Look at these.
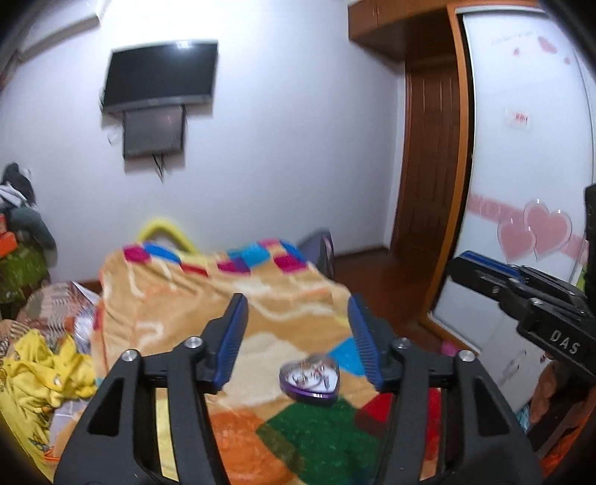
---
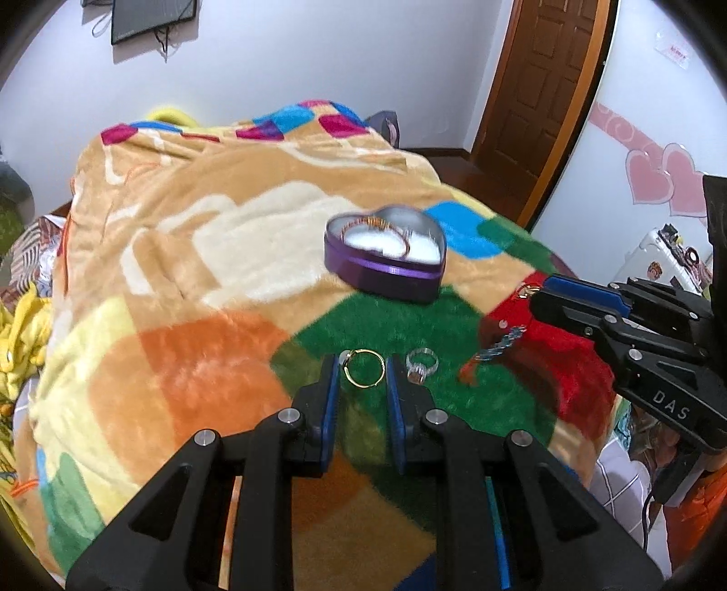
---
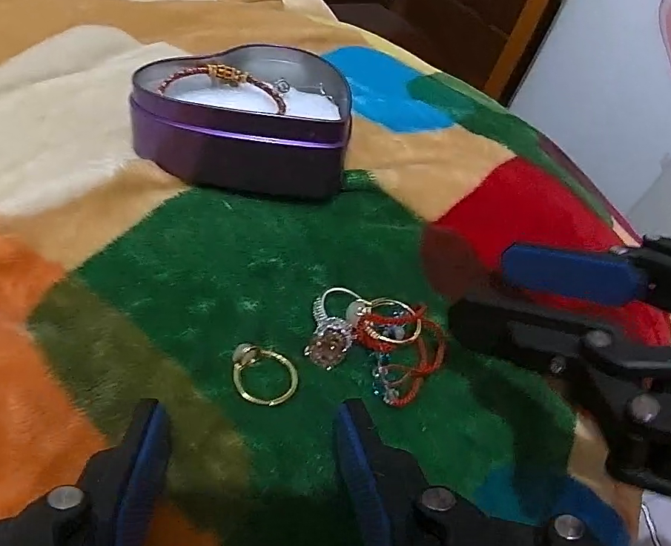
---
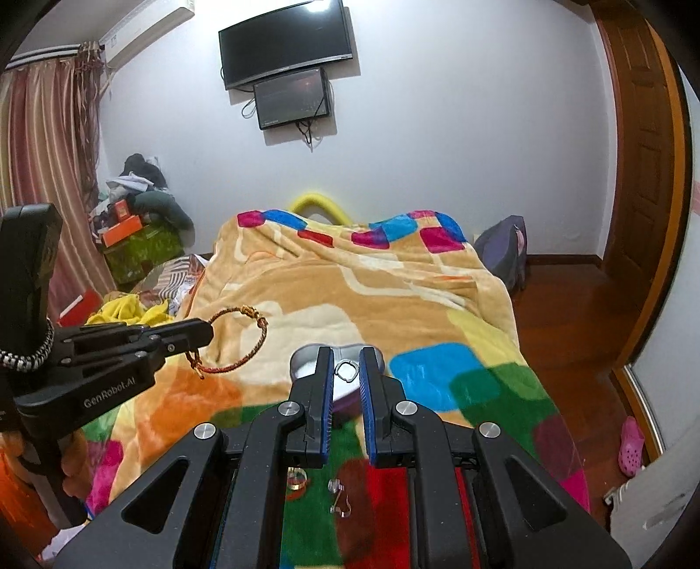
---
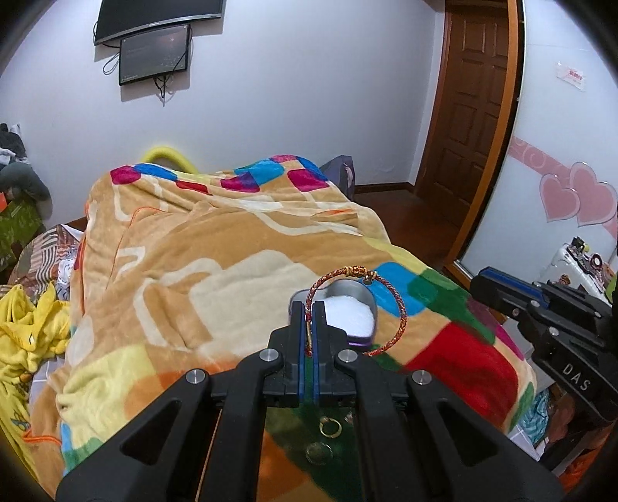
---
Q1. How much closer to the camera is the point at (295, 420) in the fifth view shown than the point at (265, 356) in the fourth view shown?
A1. 0.17 metres.

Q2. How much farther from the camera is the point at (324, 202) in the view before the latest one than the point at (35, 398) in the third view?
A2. 1.36 metres.

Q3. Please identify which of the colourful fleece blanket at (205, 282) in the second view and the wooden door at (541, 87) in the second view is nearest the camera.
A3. The colourful fleece blanket.

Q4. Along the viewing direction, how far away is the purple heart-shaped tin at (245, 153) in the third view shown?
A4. 0.17 metres.

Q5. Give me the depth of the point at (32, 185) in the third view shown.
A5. 0.16 metres.

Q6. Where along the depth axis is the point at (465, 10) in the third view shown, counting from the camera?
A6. 1.68 metres.

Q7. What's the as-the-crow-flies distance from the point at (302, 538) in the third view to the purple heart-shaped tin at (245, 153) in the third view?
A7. 0.13 metres.

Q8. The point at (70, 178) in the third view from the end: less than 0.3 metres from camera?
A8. Yep.

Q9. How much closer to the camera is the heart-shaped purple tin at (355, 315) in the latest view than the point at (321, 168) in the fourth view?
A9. 1.13 metres.

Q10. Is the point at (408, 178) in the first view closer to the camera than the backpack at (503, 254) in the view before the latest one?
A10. Nope.

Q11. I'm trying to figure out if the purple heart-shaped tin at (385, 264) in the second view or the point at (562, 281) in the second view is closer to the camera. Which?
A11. The point at (562, 281) in the second view.

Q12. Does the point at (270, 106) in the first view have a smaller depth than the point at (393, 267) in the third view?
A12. Nope.

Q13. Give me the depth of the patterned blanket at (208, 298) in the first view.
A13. 0.52 metres.

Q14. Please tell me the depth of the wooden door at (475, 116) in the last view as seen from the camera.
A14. 1.24 metres.

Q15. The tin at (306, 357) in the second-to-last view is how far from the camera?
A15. 0.29 metres.

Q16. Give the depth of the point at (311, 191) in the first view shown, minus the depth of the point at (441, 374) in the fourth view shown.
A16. 1.45 metres.

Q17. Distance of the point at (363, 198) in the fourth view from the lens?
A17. 1.44 metres.

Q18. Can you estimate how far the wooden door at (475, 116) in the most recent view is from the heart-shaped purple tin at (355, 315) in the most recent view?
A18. 1.88 metres.

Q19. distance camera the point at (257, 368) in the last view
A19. 0.07 metres.

